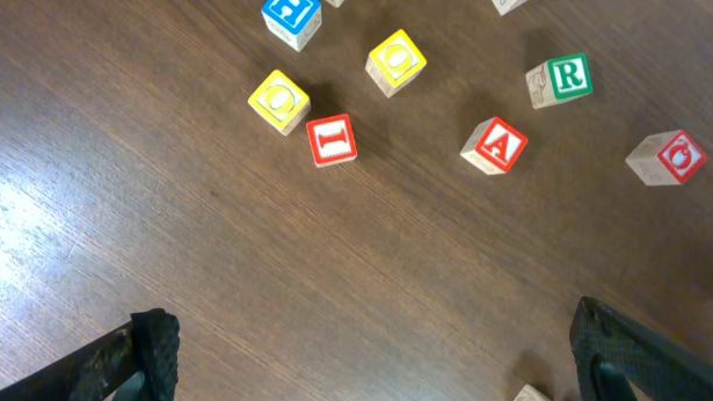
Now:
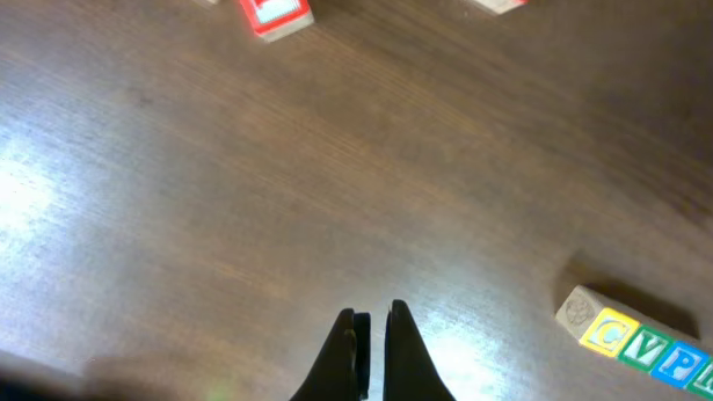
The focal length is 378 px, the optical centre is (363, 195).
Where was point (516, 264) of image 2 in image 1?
[490, 377]
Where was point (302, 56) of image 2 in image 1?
[340, 181]
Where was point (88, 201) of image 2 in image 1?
[141, 265]
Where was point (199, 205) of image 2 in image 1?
[232, 284]
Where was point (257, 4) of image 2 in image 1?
[321, 144]
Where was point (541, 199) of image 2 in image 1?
[513, 321]
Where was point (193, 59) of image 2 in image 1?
[259, 170]
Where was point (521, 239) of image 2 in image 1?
[495, 354]
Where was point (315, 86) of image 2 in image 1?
[347, 204]
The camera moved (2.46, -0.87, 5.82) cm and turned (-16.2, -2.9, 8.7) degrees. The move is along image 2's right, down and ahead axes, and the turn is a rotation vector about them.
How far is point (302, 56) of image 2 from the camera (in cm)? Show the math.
In image 1: (340, 181)
Lens distortion: small
Corrected for the turn = (340, 181) rotated by (16.2, 2.9, -8.7) degrees = (348, 73)
Parallax in x = 348 - 302 = 46 px
Pixels from centre = 348 - 363 = -15 px
Depth = (focal length * move right - pixels from centre * move ahead) / parallax = (378 * 2.46 - (-15) * 5.82) / 46 = (929.88 - (-87.3)) / 46 = 1017.18 / 46 = 22.1 cm
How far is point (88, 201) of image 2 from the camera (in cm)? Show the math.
In image 1: (141, 265)
Lens distortion: small
Corrected for the turn = (141, 265) rotated by (16.2, 2.9, -8.7) degrees = (175, 187)
Parallax in x = 175 - 88 = 87 px
Pixels from centre = 175 - 363 = -188 px
Depth = (focal length * move right - pixels from centre * move ahead) / parallax = (378 * 2.46 - (-188) * 5.82) / 87 = (929.88 - (-1094.16)) / 87 = 2024.04 / 87 = 23.3 cm
